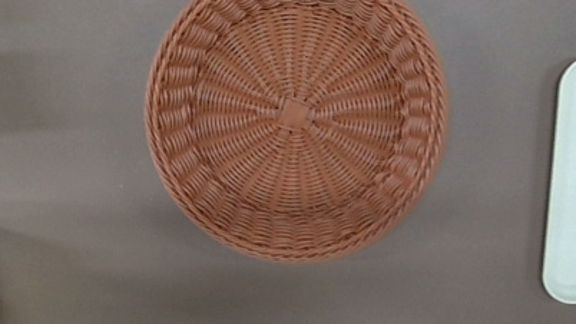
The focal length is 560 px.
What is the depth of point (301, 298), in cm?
63.6
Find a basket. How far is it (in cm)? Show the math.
Pixel: (297, 103)
Edges: (146, 109), (446, 109)
Size in pixels = 446 - 146 = 300 px
Physical size: about 28.8 cm
Distance = focal length * physical size / size in pixels = 560 * 28.8 / 300 = 53.8 cm
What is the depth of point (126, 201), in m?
0.63
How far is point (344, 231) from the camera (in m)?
0.57
